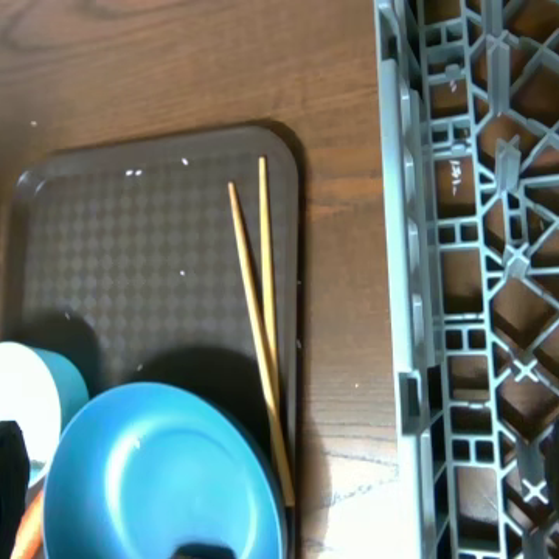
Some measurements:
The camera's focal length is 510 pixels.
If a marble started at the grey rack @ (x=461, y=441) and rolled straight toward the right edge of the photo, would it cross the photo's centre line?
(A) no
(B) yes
(A)
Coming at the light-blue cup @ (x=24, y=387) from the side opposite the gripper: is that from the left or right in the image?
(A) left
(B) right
(A)
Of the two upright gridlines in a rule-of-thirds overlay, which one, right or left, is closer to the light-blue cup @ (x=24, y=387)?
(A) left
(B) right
(A)
